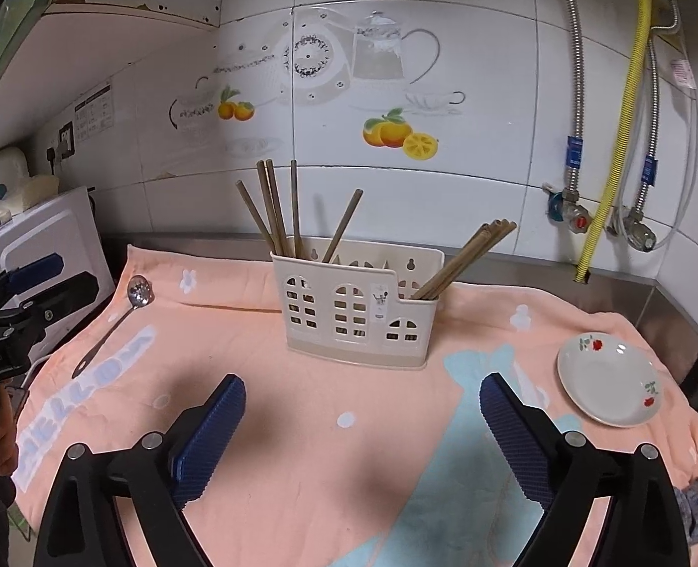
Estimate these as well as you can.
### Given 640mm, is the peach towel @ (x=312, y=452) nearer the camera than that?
yep

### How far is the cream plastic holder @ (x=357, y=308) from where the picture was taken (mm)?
343

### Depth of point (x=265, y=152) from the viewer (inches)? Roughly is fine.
16

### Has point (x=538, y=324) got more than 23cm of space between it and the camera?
yep

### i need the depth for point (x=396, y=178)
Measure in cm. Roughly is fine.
40

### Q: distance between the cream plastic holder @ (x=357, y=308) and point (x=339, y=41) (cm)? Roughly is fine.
35

